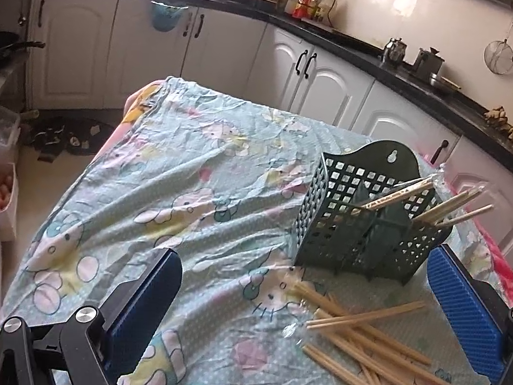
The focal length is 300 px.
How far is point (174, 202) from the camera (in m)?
0.360
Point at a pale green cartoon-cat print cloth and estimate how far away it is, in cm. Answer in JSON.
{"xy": [209, 175], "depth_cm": 43.3}
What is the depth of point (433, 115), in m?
0.875
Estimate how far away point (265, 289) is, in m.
0.306
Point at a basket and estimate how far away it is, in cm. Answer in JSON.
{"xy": [334, 235], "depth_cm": 33.4}
